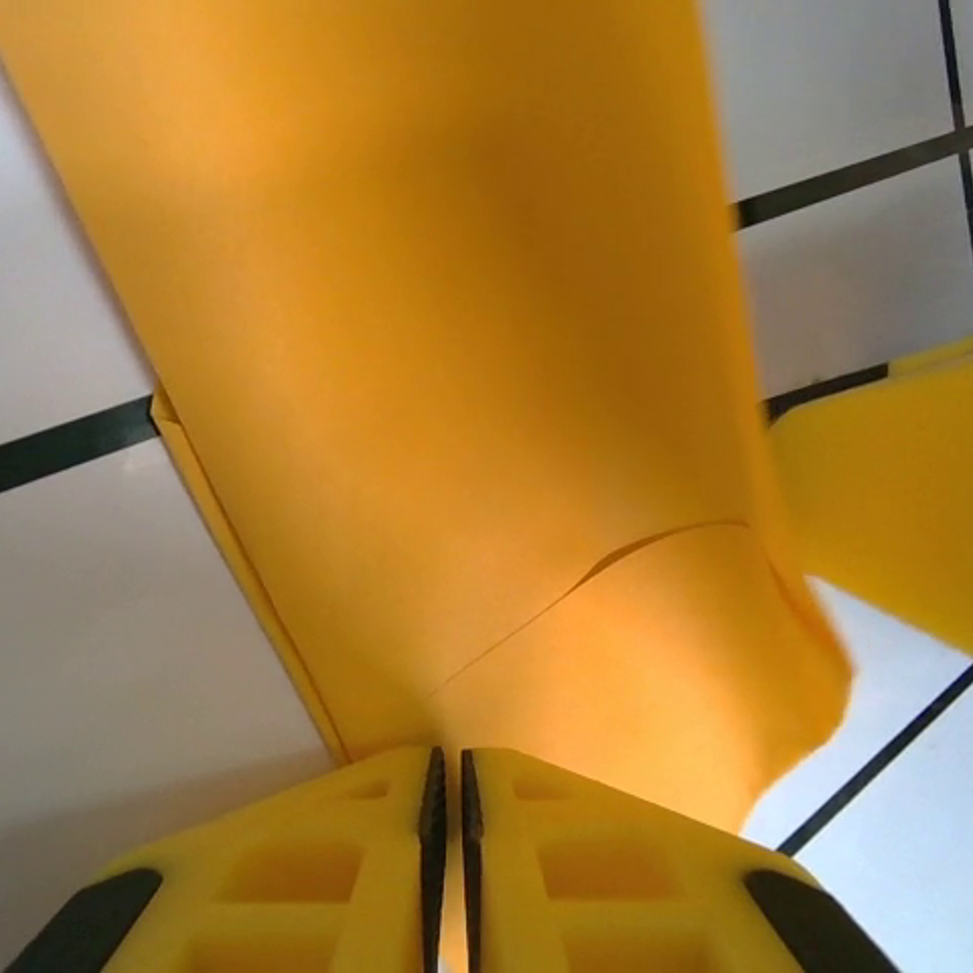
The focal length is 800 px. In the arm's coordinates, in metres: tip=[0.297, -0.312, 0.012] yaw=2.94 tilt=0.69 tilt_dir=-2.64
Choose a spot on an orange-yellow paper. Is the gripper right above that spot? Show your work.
Orange-yellow paper: at (412, 242)
Where the gripper would land: (440, 774)
Gap right in the image ≈ -0.005 m
Gap up in the image ≈ 0.062 m
Image right, in the arm's axes = (cos(yaw), sin(yaw)) = (cos(2.94), sin(2.94)) = (-0.980, 0.200)
Image up, in the arm's axes = (-sin(yaw), cos(yaw)) = (-0.200, -0.980)
Move = gap right * image right + gap up * image up = -0.005 * (-0.980, 0.200) + 0.062 * (-0.200, -0.980) = (-0.008, -0.062) m
New position = tip + move = (0.297, -0.312) + (-0.008, -0.062) = (0.289, -0.374) m
Length of the move = sqrt((-0.008)^2 + (-0.062)^2) = 0.063 m
Lined up (within 0.02 m)? 0.063 >= 0.02, so no
